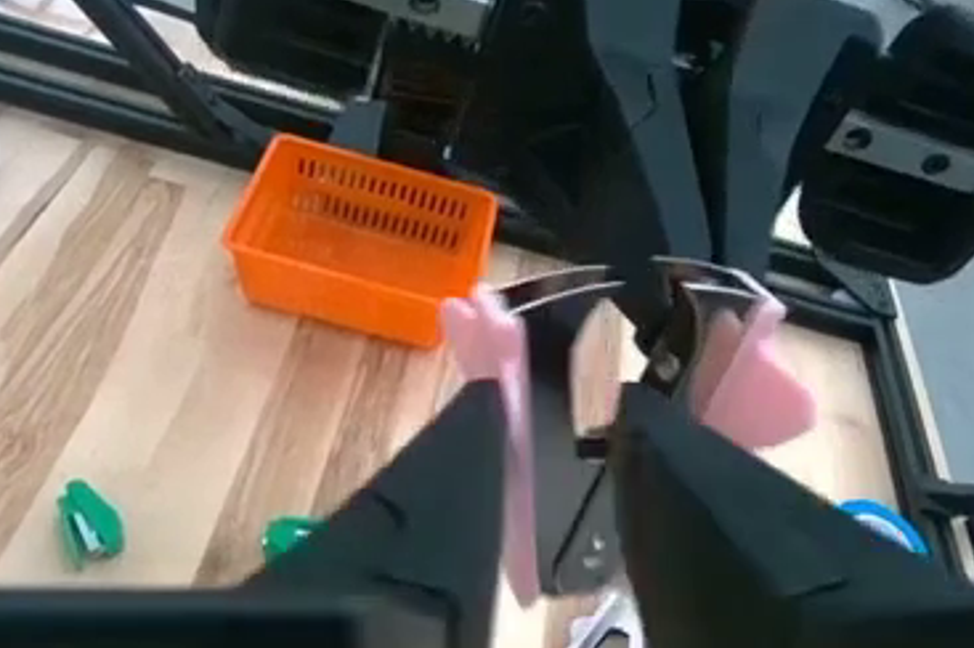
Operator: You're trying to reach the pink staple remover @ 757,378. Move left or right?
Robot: right
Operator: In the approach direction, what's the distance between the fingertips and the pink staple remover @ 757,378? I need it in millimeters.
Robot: 13 millimeters
